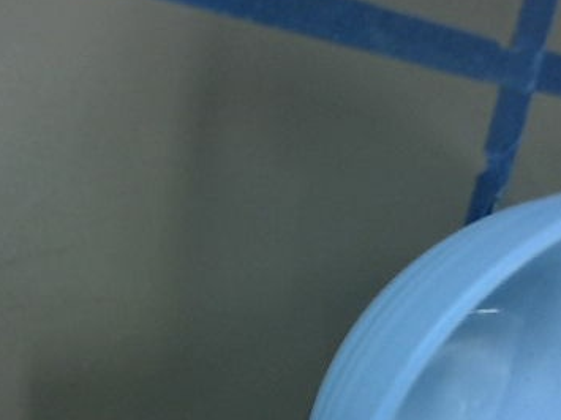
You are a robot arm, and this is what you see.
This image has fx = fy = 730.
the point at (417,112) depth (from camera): 18 centimeters.
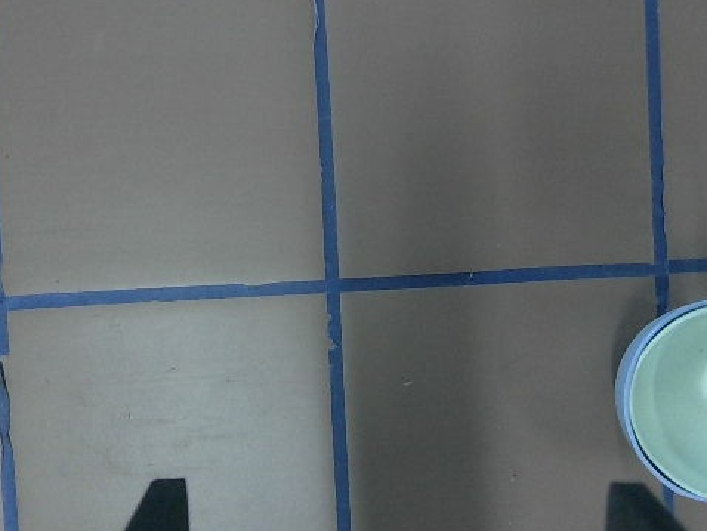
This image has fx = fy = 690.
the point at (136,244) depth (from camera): 49 centimeters.
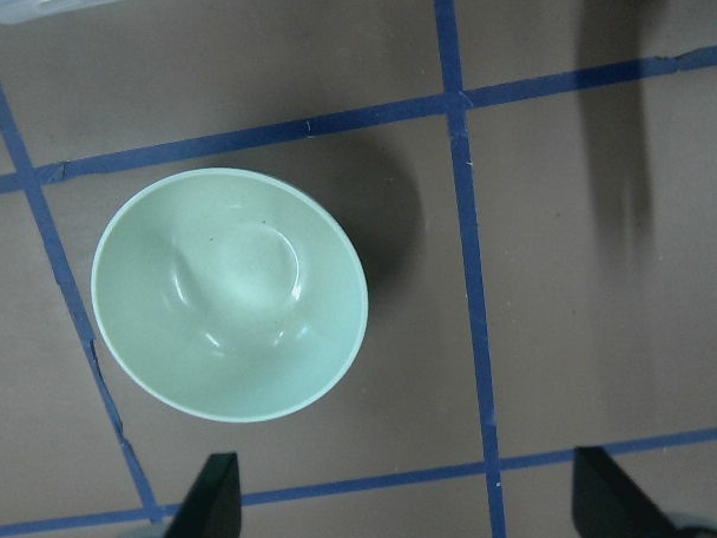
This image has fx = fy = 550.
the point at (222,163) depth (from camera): 30 centimeters.
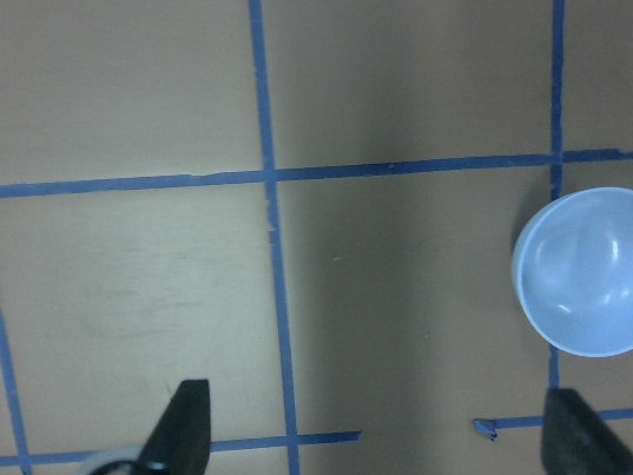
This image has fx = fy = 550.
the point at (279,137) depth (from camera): 45 centimeters.
